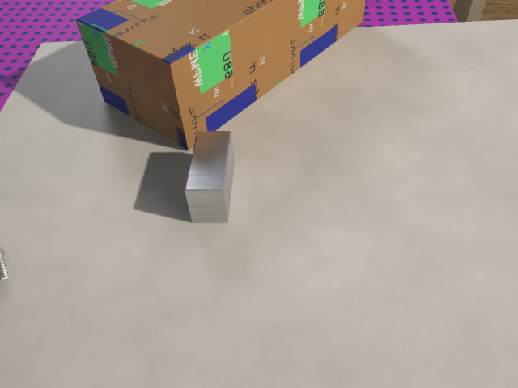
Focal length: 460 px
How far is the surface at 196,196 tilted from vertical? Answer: Approx. 0°
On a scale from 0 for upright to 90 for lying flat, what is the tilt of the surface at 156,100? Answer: Approx. 0°
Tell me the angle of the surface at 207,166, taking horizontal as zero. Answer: Approx. 0°
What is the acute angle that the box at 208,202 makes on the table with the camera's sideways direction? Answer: Approx. 88°
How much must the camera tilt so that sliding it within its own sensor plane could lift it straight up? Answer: Approx. 47°
